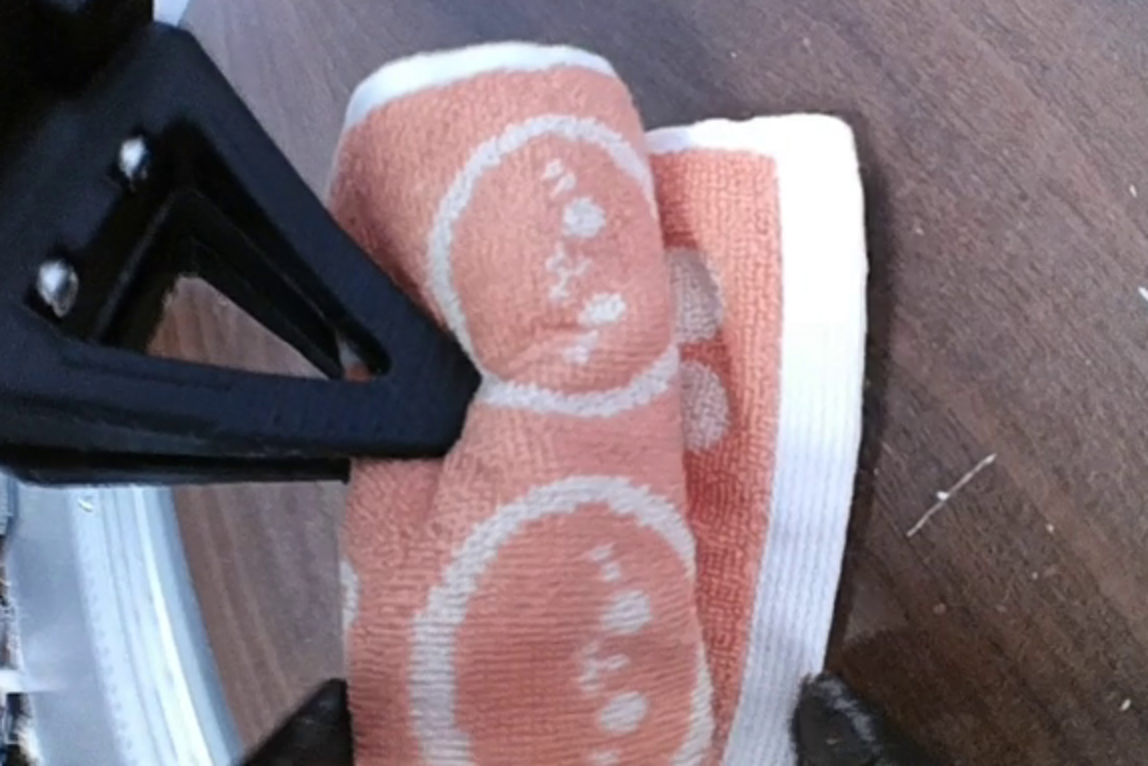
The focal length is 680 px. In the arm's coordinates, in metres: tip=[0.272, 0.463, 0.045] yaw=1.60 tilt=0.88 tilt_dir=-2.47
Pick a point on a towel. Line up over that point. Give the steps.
Towel: pixel (591, 597)
Spot straight below the gripper: (583, 717)
Error right in the picture ~ 0.011 m
Error up in the picture ~ 0.021 m
Picture right, in the arm's axes = (cos(yaw), sin(yaw)) = (cos(1.60), sin(1.60)) = (-0.029, 1.000)
Picture up, in the arm's axes = (-sin(yaw), cos(yaw)) = (-1.000, -0.029)
Move = error right * picture right + error up * picture up = 0.011 * (-0.029, 1.000) + 0.021 * (-1.000, -0.029) = (-0.021, 0.010) m
Target = tip + move = (0.272, 0.463) + (-0.021, 0.010) = (0.251, 0.473) m
Length of the move = sqrt((-0.021)**2 + 0.010**2) = 0.023 m
Lined up before moving (within 0.02 m)? 0.023 >= 0.02, so no
